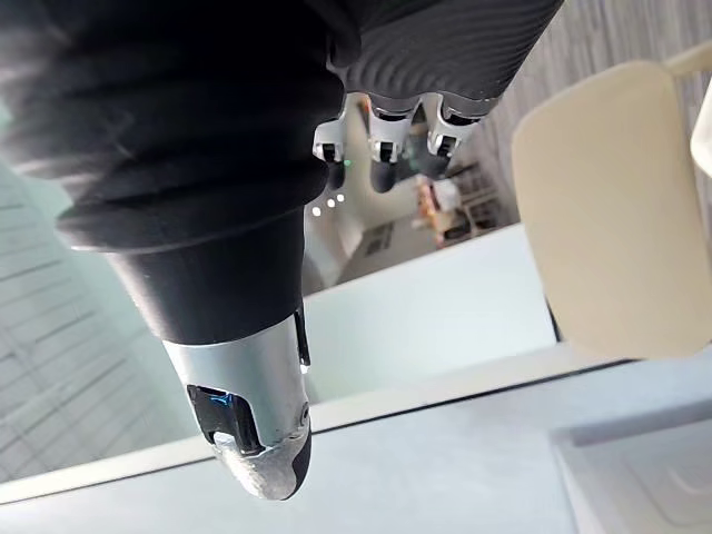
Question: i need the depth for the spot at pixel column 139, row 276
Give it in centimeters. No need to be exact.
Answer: Approximately 6cm.

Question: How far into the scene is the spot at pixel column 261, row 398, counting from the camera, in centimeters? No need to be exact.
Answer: 7cm from the camera.

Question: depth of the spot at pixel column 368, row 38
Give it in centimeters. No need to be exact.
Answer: 7cm.

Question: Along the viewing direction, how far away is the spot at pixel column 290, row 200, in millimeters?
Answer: The camera is 61mm from the spot at pixel column 290, row 200.

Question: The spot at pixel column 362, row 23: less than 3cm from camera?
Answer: no

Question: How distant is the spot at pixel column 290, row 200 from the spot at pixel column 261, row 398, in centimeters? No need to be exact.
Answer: They're about 4cm apart.

